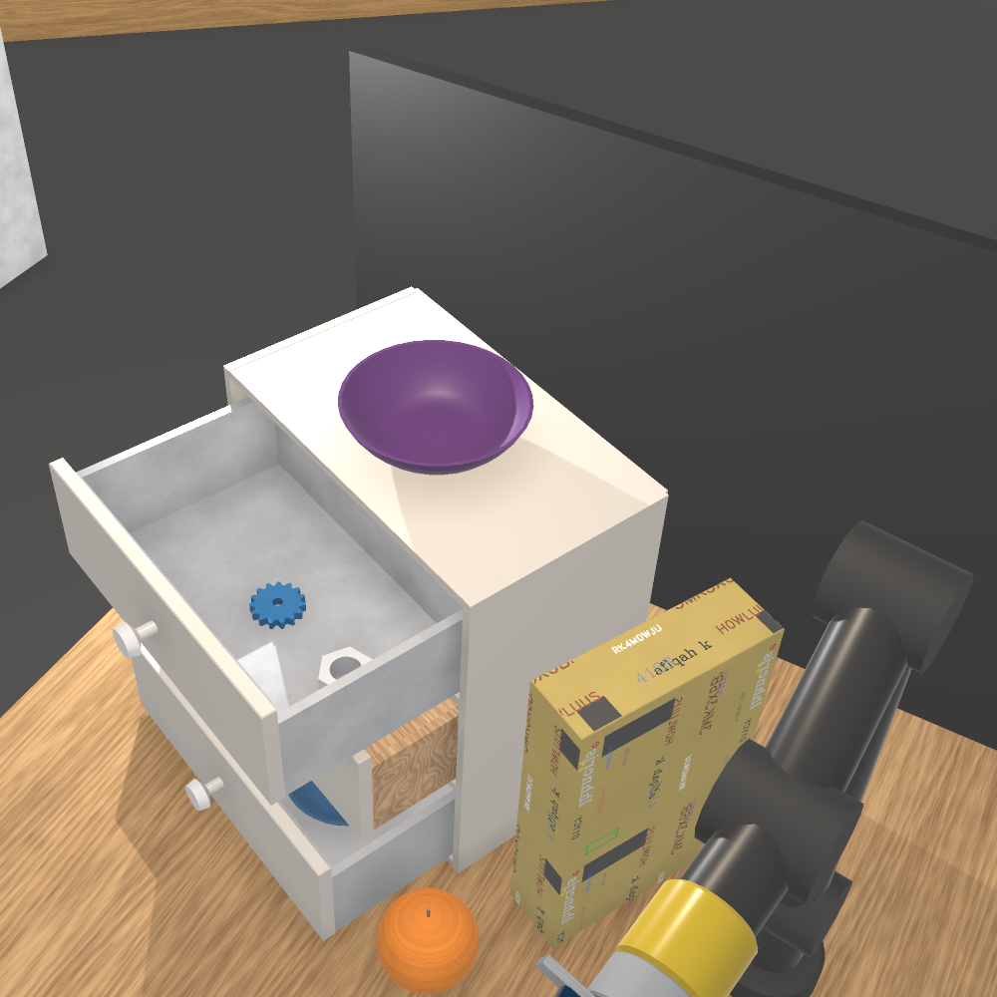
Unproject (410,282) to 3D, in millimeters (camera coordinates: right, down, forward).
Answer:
(-101, -247, 1639)

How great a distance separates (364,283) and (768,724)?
0.693 m

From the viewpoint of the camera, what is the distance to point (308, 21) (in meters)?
4.042

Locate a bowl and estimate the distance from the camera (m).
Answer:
[435,406], 1.156 m

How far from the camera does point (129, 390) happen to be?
9.375 ft

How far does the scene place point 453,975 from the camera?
113.1 centimetres

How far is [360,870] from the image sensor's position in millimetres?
1161

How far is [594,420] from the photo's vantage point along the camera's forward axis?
162.8 cm

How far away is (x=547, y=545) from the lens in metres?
1.055

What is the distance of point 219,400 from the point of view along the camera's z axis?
2848 millimetres

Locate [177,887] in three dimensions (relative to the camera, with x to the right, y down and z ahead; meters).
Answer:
(-0.274, 0.333, 1.227)

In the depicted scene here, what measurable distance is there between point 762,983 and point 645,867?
13.1cm

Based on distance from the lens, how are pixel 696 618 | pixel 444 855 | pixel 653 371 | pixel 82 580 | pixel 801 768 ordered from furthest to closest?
pixel 82 580, pixel 653 371, pixel 444 855, pixel 696 618, pixel 801 768

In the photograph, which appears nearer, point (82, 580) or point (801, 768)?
point (801, 768)

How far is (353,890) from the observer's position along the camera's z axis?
1173 mm

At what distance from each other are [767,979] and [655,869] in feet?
0.427

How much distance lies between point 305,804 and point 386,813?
15.6 cm

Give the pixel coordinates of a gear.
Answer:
[282,612]

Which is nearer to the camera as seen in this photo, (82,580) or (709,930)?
(709,930)
